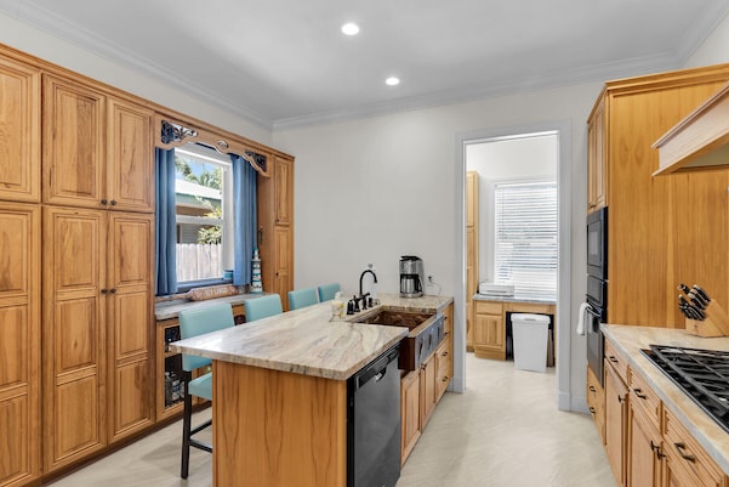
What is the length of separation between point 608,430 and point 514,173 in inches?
137

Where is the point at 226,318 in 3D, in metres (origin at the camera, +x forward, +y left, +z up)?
(2.63, 0.98, -0.54)

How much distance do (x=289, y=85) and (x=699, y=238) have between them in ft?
10.9

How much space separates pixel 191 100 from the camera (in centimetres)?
351

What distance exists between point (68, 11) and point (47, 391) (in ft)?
7.75

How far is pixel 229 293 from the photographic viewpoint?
3927 millimetres

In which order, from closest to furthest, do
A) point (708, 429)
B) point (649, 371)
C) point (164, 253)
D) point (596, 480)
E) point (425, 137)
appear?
point (708, 429), point (649, 371), point (596, 480), point (164, 253), point (425, 137)

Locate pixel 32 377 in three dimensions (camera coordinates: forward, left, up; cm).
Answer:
(212, 190, -76)

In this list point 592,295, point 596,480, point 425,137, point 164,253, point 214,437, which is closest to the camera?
point 214,437

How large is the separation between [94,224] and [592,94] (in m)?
3.99

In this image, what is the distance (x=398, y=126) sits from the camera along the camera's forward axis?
154 inches

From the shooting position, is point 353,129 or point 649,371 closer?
point 649,371

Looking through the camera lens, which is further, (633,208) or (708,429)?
(633,208)

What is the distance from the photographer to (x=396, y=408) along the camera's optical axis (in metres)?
2.07

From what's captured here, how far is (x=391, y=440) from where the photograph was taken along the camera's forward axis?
2.02 meters

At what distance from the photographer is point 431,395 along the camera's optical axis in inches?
115

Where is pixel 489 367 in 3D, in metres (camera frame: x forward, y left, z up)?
(4.38, -1.49, -1.48)

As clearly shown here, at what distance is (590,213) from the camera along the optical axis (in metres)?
2.98

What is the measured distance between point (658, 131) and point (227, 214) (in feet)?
12.5

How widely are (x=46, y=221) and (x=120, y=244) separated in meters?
0.46

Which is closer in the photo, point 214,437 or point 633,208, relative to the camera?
point 214,437

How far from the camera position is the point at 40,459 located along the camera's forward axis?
84.8 inches

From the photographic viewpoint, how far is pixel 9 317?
2039 mm
